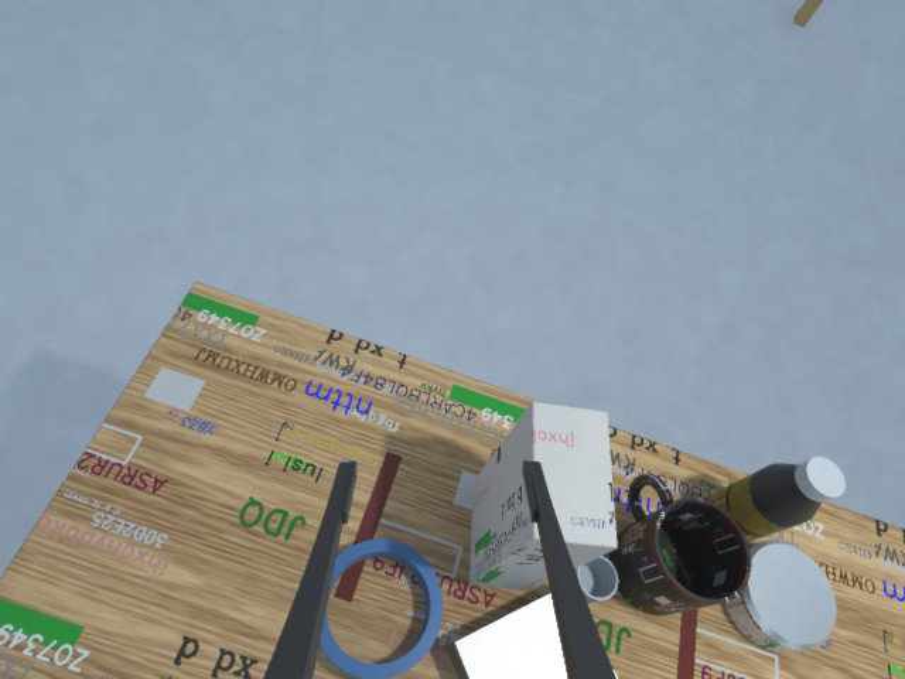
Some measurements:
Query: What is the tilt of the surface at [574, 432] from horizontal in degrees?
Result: 0
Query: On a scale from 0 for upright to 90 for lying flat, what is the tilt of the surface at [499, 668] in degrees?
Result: 90
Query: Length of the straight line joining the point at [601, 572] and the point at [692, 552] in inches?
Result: 3.4
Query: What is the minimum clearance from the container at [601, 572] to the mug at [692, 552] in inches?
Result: 0.4
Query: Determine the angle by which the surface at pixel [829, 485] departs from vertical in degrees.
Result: 90
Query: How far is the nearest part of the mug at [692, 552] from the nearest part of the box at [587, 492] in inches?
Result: 2.8
